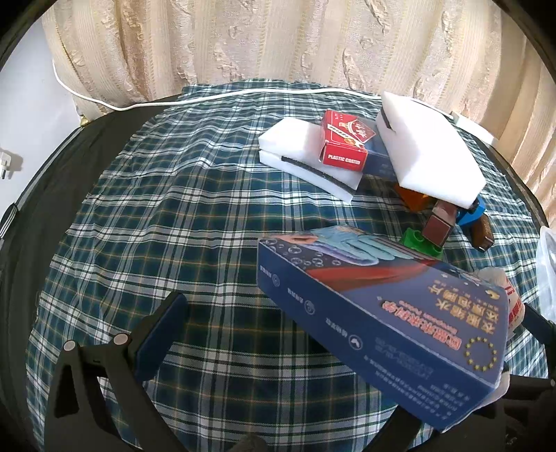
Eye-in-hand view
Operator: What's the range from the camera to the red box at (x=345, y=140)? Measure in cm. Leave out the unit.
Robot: 12.2
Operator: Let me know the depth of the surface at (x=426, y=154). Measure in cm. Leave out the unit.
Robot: 8.2
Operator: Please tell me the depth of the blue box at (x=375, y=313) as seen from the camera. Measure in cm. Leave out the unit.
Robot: 5.1
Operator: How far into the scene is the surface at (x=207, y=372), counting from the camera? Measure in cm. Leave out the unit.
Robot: 8.7
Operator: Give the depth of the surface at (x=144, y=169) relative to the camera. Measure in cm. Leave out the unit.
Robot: 18.9
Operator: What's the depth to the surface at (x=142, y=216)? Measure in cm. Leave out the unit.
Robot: 15.0
